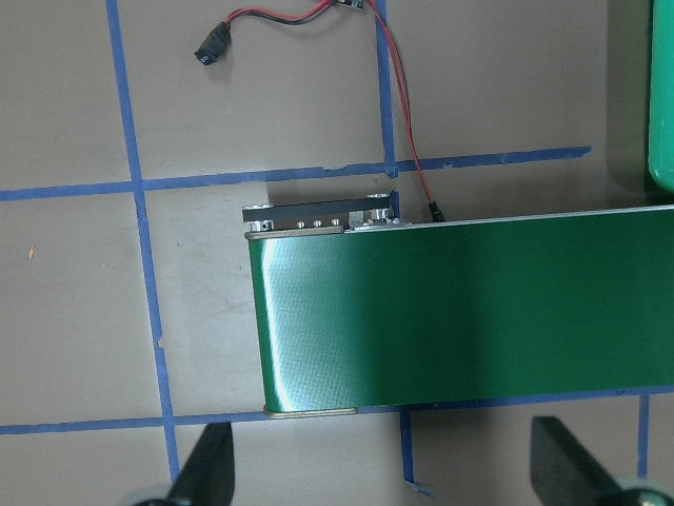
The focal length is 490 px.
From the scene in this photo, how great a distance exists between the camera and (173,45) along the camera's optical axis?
440 millimetres

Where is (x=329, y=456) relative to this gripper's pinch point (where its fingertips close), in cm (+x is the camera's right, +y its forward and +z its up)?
(-2.3, 34.1, -15.0)

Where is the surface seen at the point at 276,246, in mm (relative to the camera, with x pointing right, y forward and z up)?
(-51, 395, 7)

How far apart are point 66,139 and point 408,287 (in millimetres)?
342

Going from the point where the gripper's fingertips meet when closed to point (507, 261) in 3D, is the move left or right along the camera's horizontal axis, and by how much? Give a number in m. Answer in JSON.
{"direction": "right", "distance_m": 0.123}

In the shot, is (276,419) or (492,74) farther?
(276,419)

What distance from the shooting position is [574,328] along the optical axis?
403mm

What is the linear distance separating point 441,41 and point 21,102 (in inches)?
15.31

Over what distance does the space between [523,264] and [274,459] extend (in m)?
0.315

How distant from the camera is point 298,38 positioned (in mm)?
438

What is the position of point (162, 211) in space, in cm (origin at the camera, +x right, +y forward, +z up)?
(-16.8, 46.4, 4.1)

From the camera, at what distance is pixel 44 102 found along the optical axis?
0.449 m

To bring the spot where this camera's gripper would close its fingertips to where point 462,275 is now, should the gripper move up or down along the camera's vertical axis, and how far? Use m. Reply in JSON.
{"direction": "up", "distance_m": 0.041}

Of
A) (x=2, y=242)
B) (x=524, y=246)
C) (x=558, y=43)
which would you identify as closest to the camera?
(x=524, y=246)

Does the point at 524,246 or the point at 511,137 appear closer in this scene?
the point at 524,246

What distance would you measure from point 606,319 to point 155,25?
0.465 metres

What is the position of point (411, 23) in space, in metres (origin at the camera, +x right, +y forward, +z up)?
(0.064, 0.435, 0.206)

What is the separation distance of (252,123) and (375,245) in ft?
0.548

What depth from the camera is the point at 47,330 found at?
0.484 m

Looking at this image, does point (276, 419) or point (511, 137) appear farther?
point (276, 419)

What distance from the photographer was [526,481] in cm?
50.1

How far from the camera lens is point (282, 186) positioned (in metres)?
0.458

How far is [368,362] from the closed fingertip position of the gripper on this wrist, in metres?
0.249

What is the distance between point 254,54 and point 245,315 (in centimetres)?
24.4

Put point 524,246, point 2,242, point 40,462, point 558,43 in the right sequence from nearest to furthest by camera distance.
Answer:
point 524,246 → point 558,43 → point 2,242 → point 40,462

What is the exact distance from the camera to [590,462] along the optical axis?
0.117 m

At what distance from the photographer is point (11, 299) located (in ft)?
1.572
